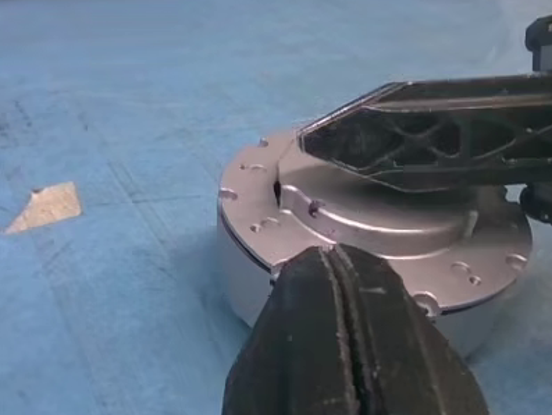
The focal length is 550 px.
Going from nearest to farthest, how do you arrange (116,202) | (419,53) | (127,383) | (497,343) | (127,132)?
(127,383) → (497,343) → (116,202) → (127,132) → (419,53)

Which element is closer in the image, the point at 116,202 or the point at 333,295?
the point at 333,295

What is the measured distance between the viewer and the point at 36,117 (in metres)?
0.266

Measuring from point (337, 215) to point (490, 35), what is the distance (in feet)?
1.139

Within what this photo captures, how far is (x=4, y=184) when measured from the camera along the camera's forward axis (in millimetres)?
219

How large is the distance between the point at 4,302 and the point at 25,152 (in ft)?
0.315

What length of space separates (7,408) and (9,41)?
282 mm

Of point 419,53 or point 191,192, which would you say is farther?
point 419,53

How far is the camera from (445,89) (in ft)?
0.481

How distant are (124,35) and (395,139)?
28.1cm

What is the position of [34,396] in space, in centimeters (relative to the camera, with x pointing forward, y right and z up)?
(13.9, -6.3, -4.9)

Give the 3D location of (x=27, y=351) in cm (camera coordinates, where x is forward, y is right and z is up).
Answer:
(15.1, -7.0, -4.1)

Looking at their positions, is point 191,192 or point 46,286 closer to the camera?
point 46,286

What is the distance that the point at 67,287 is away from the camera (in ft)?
0.568

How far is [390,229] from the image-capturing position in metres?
0.149

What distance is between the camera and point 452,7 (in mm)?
502

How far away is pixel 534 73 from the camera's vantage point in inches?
6.06

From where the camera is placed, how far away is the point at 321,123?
0.148 meters

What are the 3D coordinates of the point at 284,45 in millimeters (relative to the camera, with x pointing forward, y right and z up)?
(379, 6, 110)

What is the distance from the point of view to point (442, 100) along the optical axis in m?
0.143

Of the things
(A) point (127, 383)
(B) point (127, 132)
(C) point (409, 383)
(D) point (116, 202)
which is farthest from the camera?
(B) point (127, 132)

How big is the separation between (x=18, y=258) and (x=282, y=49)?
0.803 ft

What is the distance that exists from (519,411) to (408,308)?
0.319 feet
